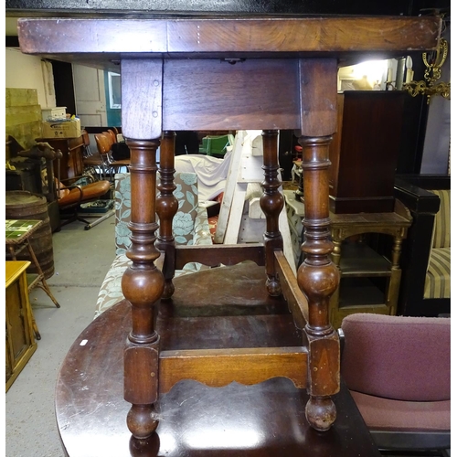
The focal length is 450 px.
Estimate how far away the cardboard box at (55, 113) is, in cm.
651.2
